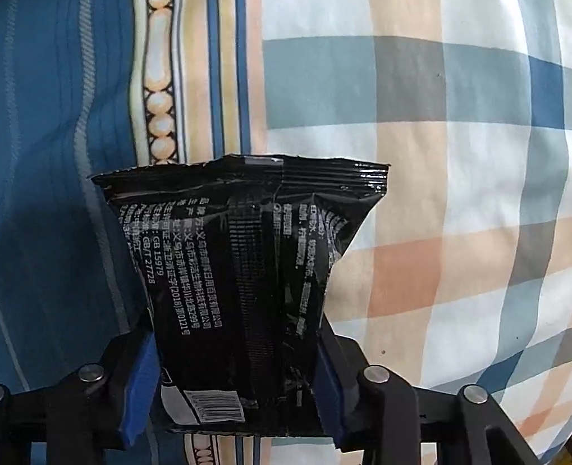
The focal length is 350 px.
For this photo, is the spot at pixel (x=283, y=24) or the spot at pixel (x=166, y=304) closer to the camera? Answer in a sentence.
The spot at pixel (x=166, y=304) is closer.
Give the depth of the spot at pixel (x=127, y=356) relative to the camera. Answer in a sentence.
I'd estimate 8.2cm.
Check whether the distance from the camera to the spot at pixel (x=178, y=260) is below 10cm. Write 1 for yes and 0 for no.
1
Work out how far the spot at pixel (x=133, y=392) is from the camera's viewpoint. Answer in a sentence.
I'd say 7.3cm.
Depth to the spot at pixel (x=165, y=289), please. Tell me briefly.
Somewhere near 8.6cm.
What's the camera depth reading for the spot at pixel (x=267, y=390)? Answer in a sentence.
I'd estimate 10.1cm.
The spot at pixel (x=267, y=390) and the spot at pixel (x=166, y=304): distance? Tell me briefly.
Around 4.3cm.
